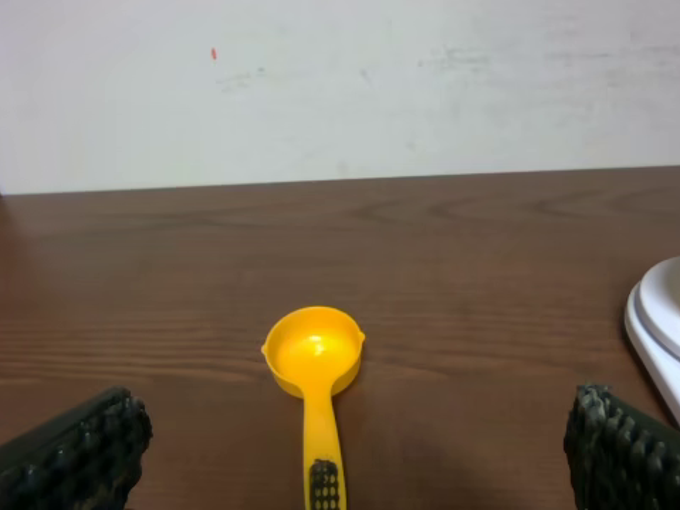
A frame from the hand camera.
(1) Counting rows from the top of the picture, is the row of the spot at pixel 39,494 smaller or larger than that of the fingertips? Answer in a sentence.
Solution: The row number is larger for the spot at pixel 39,494.
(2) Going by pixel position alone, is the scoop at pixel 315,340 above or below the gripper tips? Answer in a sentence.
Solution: The scoop at pixel 315,340 appears above the gripper tips in the picture.
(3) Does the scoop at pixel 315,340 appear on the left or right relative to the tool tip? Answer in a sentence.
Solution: Horizontally, the scoop at pixel 315,340 is offset from the gripper to the left.
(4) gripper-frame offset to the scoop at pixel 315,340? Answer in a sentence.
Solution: The TCP reaches the scoop at pixel 315,340 after a tool-frame translation of 1.3 in left, 5.1 in down and 7.9 in forward.
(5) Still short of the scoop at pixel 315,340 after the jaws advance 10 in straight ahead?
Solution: No
